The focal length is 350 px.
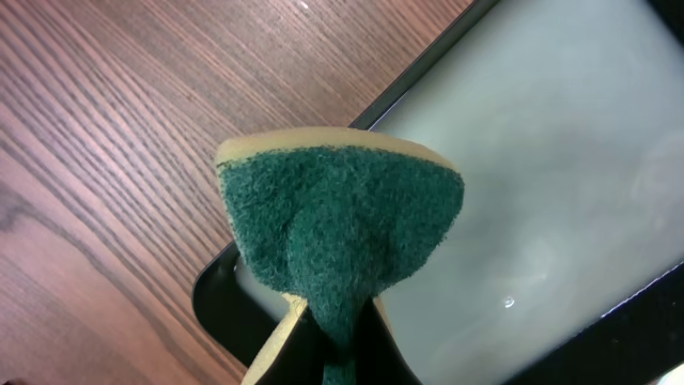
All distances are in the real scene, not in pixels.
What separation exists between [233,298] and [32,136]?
15.6 cm

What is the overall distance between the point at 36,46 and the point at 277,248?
0.22 m

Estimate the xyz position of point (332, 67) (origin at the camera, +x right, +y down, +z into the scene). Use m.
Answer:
(-0.005, -0.067, 0.186)

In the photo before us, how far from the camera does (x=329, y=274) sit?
76 millimetres

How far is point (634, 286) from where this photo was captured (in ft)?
0.64

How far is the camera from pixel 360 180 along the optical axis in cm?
7.3

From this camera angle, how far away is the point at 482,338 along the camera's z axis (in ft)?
0.69

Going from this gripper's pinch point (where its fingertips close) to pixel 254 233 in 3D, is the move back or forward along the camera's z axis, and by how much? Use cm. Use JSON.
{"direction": "back", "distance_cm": 2.1}

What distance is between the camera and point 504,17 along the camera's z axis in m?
0.17

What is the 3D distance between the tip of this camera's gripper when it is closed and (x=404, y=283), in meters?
0.12

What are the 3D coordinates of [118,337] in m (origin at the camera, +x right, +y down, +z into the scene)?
(-0.151, 0.097, 0.232)

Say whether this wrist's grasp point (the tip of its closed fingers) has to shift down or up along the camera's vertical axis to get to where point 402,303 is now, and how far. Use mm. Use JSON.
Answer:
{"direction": "down", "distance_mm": 32}

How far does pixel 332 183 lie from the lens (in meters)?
0.07

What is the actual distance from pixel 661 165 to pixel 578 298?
8.3 centimetres

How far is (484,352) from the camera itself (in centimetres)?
21.1

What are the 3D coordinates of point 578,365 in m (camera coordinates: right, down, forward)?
(0.131, 0.095, 0.191)

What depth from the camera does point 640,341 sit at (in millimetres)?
177

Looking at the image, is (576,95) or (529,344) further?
(529,344)

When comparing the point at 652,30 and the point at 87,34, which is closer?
the point at 652,30

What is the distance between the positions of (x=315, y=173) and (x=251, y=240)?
0.80 inches

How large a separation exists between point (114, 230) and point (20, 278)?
79mm

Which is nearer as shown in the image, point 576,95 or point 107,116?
point 576,95

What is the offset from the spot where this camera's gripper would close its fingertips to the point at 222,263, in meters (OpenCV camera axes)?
(-0.062, 0.003, 0.088)

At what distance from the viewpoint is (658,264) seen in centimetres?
19.0
